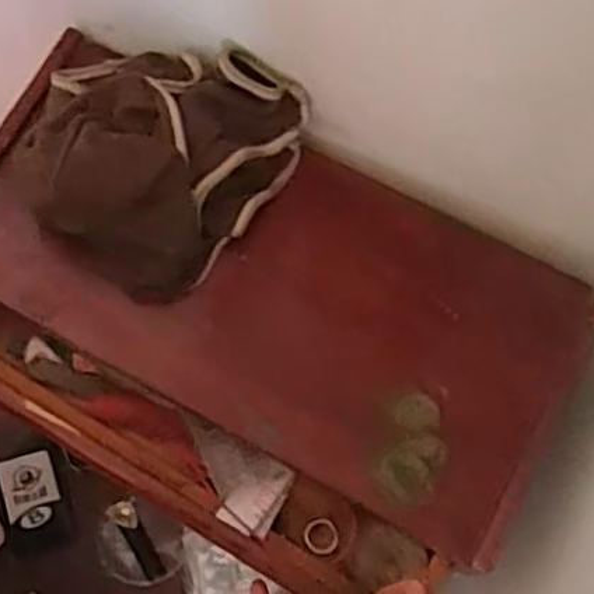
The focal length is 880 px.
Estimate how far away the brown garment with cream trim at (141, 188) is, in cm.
57.4
